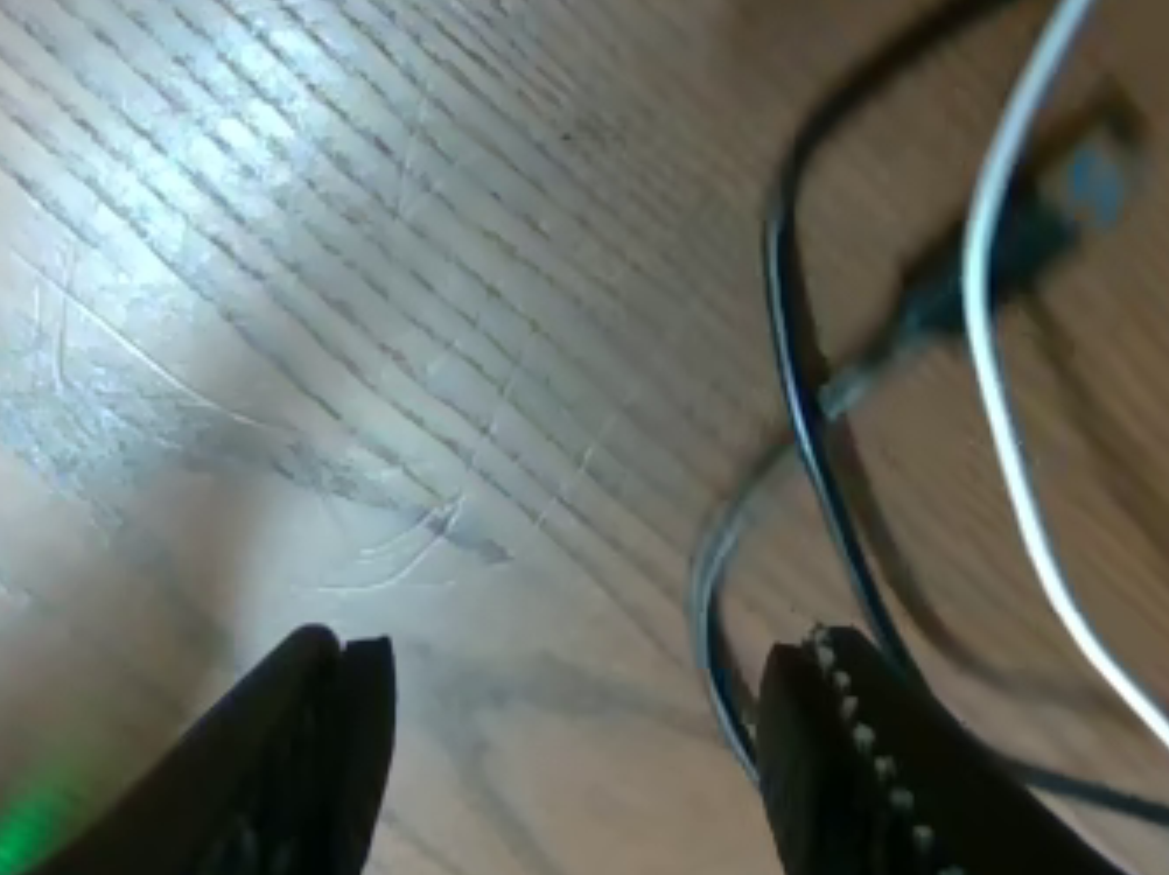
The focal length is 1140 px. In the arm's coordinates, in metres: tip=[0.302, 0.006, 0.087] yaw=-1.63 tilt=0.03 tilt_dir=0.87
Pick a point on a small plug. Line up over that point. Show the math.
Small plug: pixel (1079, 187)
Going straight down, the gripper lands at: (587, 237)
Offset right in the image: about 0.076 m
Offset up in the image: about 0.012 m
Image right, in the arm's axes = (cos(yaw), sin(yaw)) = (cos(-1.63), sin(-1.63)) = (-0.059, -0.998)
Image up, in the arm's axes = (-sin(yaw), cos(yaw)) = (0.998, -0.059)
Move = offset right * image right + offset up * image up = 0.076 * (-0.059, -0.998) + 0.012 * (0.998, -0.059) = (0.007, -0.077) m
Target = tip + move = (0.302, 0.006) + (0.007, -0.077) = (0.309, -0.071) m
Length of the move = sqrt(0.007^2 + (-0.077)^2) = 0.077 m
Lined up before moving (within 0.02 m)? 0.077 >= 0.02, so no
